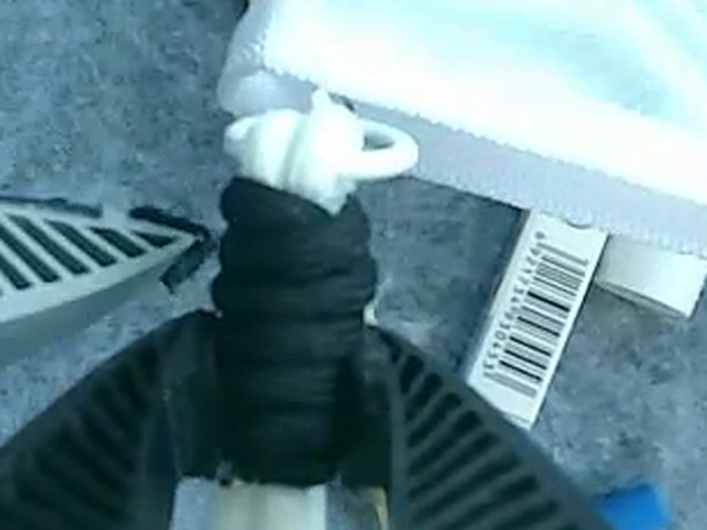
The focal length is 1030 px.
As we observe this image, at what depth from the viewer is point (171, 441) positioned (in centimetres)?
11.0

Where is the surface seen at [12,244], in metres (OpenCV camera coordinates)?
(-0.037, -0.002, 0.112)

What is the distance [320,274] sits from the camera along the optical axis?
0.384ft

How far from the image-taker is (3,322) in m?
0.104

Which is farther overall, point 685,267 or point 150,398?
point 685,267

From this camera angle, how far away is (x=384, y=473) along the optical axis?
0.108m

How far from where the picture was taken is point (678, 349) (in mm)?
215

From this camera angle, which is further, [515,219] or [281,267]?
[515,219]

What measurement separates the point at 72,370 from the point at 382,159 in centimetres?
11.2

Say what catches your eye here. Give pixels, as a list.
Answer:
- open mesh pouch (609, 205)

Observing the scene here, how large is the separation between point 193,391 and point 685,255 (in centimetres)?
11.6

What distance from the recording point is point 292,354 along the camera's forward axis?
11.8 centimetres

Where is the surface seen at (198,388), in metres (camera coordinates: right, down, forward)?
(-0.017, 0.014, 0.117)

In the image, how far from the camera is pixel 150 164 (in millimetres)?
211

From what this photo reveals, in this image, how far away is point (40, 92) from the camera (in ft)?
0.688

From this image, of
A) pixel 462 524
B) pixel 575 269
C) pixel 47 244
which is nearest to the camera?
pixel 462 524

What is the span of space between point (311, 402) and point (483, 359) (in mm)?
84
